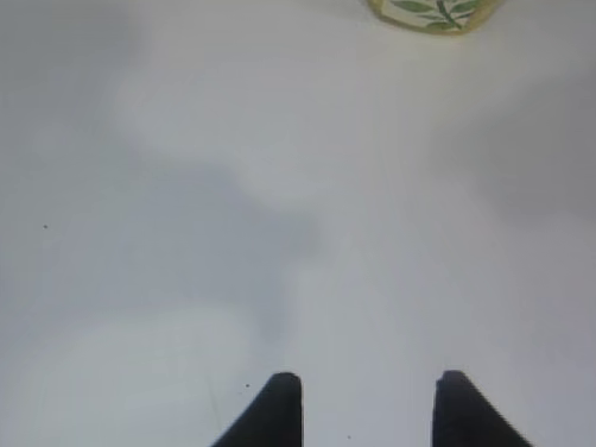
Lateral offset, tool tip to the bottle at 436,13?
About 3.1 cm right.
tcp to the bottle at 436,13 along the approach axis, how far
About 17.1 cm along the axis.
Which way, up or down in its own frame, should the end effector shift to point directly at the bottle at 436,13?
Shift up.
